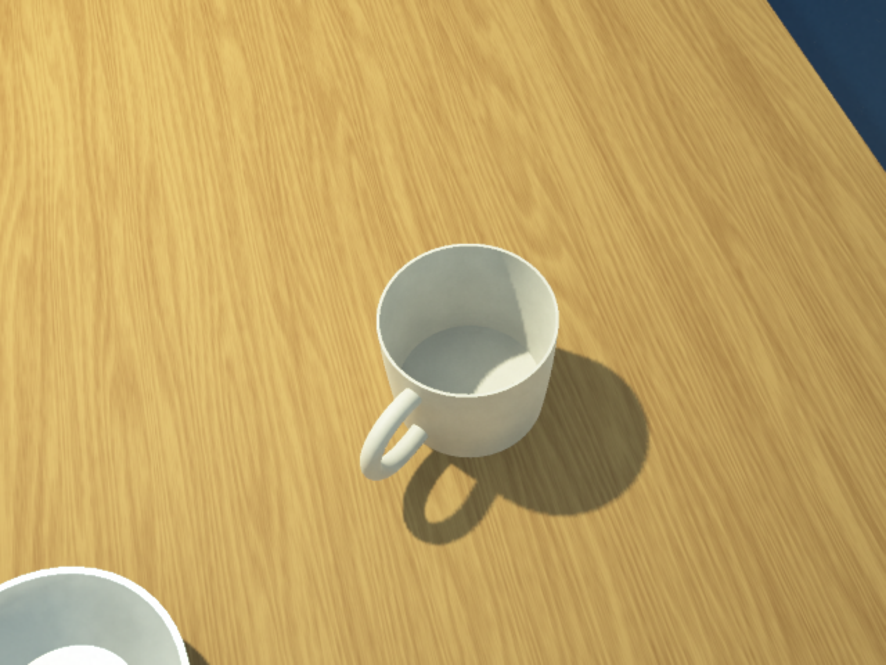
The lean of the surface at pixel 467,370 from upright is 90°.
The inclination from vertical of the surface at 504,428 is 3°.
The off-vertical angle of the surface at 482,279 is 2°.
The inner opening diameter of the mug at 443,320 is 8.3 cm.
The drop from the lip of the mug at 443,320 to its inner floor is 6.9 cm.
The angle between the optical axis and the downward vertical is 32°.
